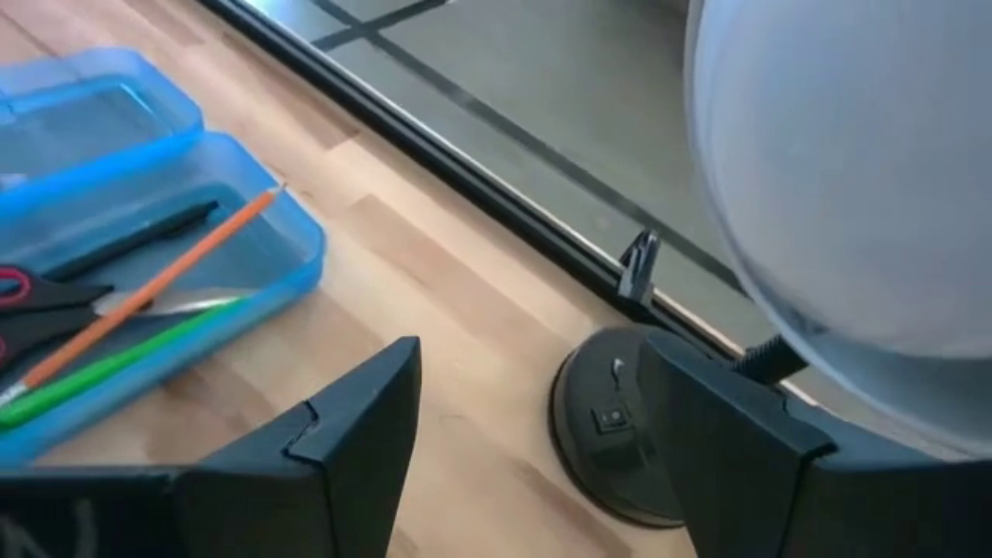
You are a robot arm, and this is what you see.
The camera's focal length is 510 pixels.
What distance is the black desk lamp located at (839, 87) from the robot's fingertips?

~8.1 centimetres

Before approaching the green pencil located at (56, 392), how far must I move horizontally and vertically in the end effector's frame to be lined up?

left by 22.3 centimetres and down by 8.2 centimetres

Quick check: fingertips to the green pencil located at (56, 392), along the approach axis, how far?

~11.2 centimetres

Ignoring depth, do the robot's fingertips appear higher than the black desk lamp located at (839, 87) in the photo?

no

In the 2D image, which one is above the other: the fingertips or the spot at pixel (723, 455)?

the fingertips

